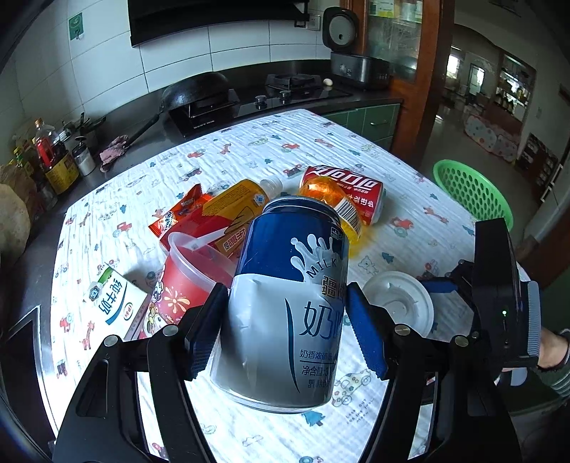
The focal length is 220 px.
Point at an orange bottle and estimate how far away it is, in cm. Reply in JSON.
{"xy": [321, 188], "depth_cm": 25.6}
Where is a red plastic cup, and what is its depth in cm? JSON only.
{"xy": [173, 291], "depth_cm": 14.6}
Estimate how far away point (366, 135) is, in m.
0.972
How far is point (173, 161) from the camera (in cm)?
44.8
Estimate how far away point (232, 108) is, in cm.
70.2
